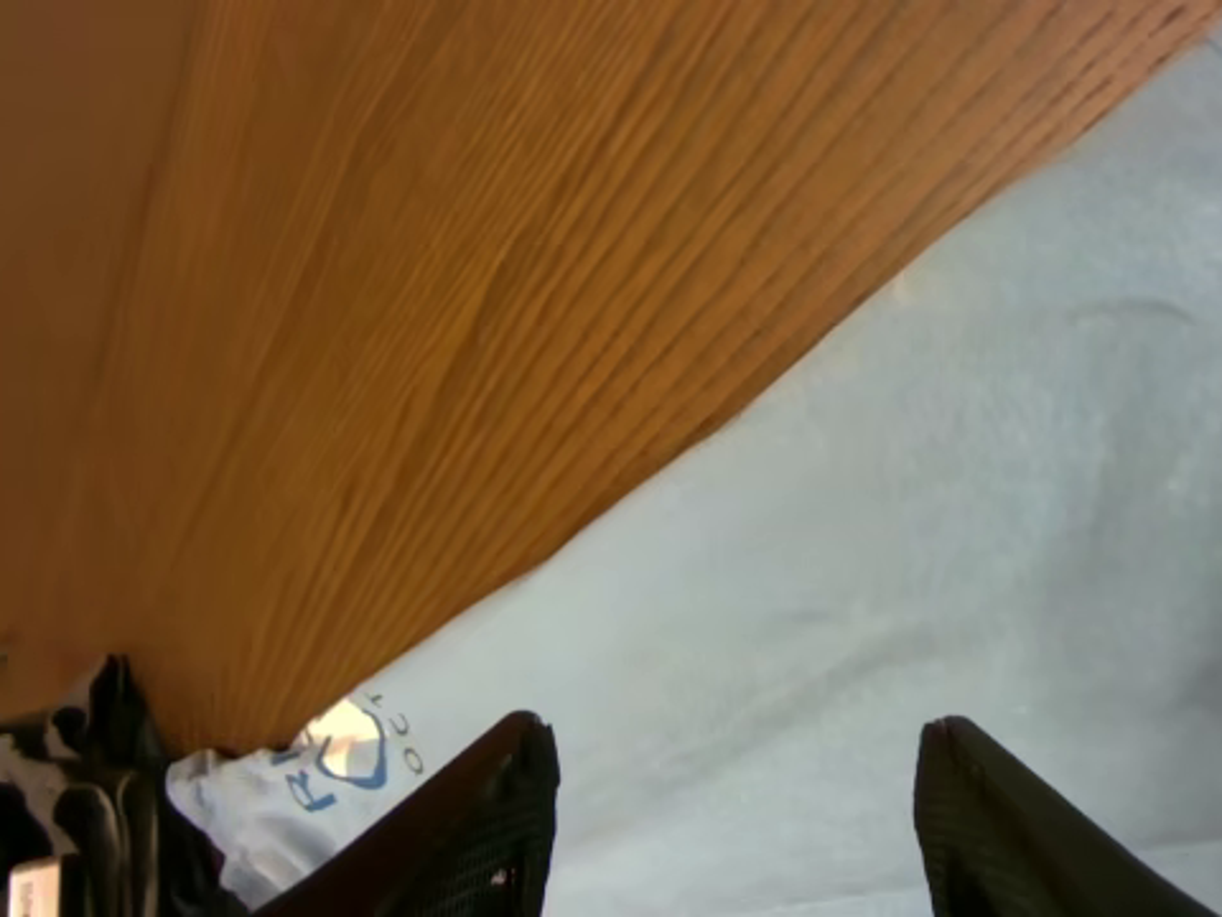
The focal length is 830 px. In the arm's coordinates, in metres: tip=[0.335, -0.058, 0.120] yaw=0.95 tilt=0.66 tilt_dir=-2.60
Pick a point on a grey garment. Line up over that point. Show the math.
Grey garment: at (1123, 510)
Spot straight below the gripper: (1047, 524)
Gap right in the picture ~ 0.017 m
Gap up in the picture ~ 0.006 m
Picture right, in the arm's axes = (cos(yaw), sin(yaw)) = (cos(0.95), sin(0.95)) = (0.582, 0.813)
Picture up, in the arm's axes = (-sin(yaw), cos(yaw)) = (-0.813, 0.582)
Move = gap right * picture right + gap up * picture up = 0.017 * (0.582, 0.813) + 0.006 * (-0.813, 0.582) = (0.005, 0.017) m
New position = tip + move = (0.335, -0.058) + (0.005, 0.017) = (0.340, -0.041) m
Distance to move = sqrt(0.005**2 + 0.017**2) = 0.018 m
Lined up before the move (within 0.02 m)? 0.018 < 0.02, so yes
